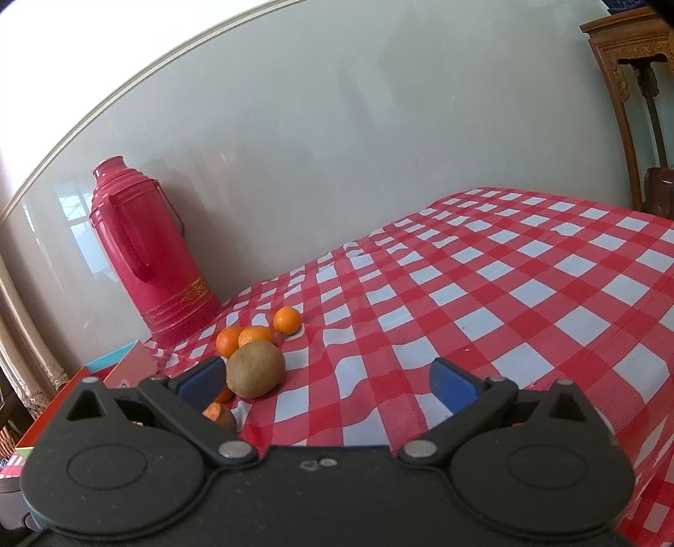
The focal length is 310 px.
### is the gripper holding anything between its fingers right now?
No, it's empty

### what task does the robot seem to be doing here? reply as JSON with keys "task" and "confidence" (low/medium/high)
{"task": "picking up fruit from a table", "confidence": "medium"}

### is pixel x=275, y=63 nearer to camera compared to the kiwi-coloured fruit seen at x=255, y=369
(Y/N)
N.

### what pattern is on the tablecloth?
Red and white checks

